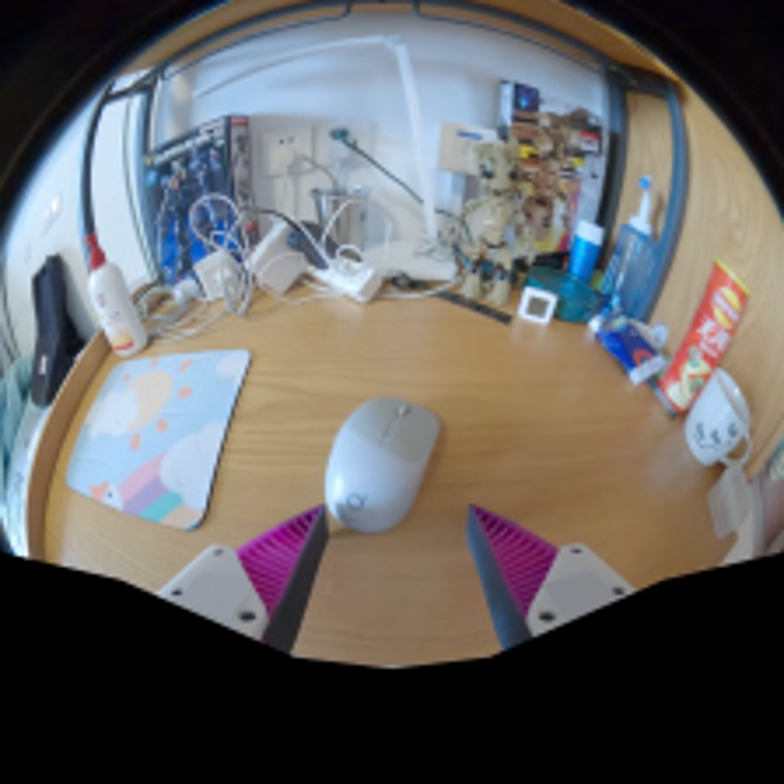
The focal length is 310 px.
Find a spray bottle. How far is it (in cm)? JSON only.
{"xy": [628, 278], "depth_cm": 35.1}
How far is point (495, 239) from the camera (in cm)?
37.1
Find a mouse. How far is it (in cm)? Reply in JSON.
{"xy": [379, 460], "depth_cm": 19.6}
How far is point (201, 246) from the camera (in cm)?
40.1
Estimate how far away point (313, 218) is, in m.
0.462
